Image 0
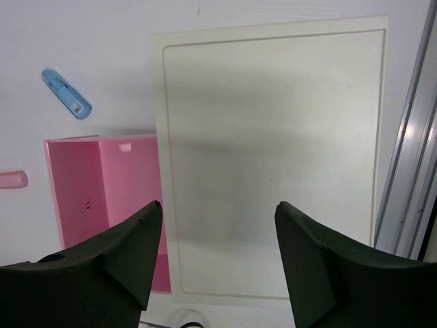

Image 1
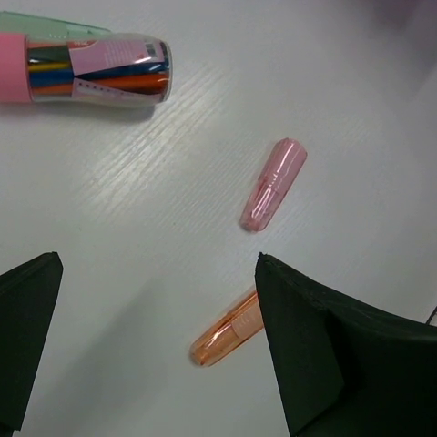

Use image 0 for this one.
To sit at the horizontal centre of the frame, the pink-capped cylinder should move right.
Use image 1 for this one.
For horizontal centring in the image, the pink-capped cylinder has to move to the left.
